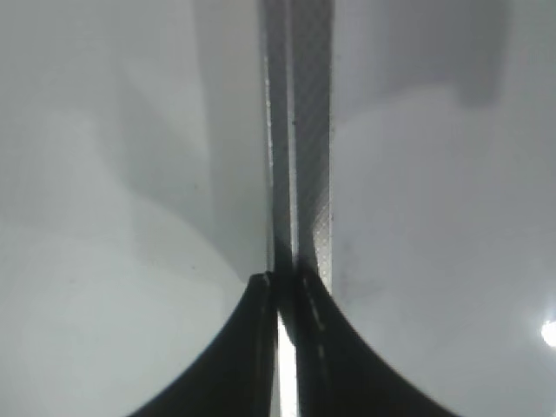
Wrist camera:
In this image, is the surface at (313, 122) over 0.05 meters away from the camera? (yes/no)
yes
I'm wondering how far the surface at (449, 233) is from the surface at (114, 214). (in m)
0.111
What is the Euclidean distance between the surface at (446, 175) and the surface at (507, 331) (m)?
0.068
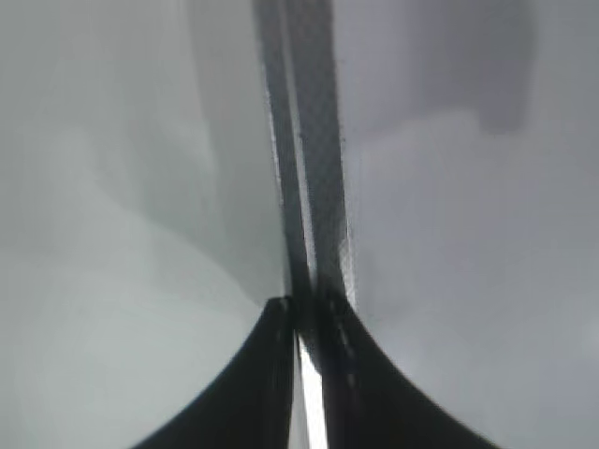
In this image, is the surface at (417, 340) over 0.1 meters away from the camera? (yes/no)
yes
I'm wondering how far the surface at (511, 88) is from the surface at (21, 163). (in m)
0.140
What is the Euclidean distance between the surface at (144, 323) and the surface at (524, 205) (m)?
0.125
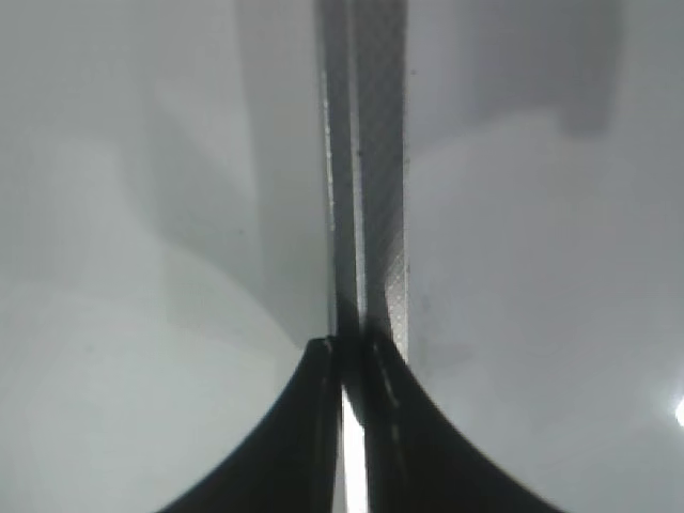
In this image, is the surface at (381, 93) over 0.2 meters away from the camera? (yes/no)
no
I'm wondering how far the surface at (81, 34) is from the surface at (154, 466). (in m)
0.120
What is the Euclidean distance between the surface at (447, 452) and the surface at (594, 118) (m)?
0.094
